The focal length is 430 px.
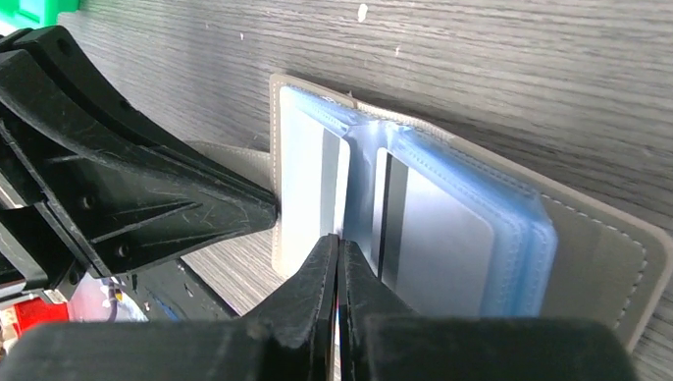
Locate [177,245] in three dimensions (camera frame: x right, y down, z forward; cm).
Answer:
(-7.6, 2.6, 20.3)

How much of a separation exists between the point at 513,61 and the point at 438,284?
0.07 metres

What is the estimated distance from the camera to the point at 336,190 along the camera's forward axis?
0.15 meters

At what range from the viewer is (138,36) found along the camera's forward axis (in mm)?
299

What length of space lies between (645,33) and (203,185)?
16.0cm

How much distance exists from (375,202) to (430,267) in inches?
1.14

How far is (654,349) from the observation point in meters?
0.11

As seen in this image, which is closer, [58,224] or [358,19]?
[358,19]

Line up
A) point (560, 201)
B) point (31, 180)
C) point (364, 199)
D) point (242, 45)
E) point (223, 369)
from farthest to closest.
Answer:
point (242, 45), point (31, 180), point (364, 199), point (560, 201), point (223, 369)

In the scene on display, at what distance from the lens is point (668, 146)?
0.316ft

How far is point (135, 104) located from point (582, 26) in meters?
0.31

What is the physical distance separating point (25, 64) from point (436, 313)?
0.17 m

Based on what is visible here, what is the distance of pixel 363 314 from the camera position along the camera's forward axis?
8.0 centimetres

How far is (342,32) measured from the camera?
0.532ft

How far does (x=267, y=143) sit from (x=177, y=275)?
0.604 feet

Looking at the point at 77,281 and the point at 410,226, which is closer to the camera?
the point at 410,226

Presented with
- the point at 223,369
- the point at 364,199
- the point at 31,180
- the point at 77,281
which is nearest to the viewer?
the point at 223,369

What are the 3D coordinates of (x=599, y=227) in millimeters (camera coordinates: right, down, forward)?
(68, 10, 108)

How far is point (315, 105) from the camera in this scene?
16.3 centimetres

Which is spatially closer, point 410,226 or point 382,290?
point 382,290

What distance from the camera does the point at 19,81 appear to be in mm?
149

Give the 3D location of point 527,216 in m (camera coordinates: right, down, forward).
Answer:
(0.043, 0.006, 0.094)

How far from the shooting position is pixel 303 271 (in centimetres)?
10.8
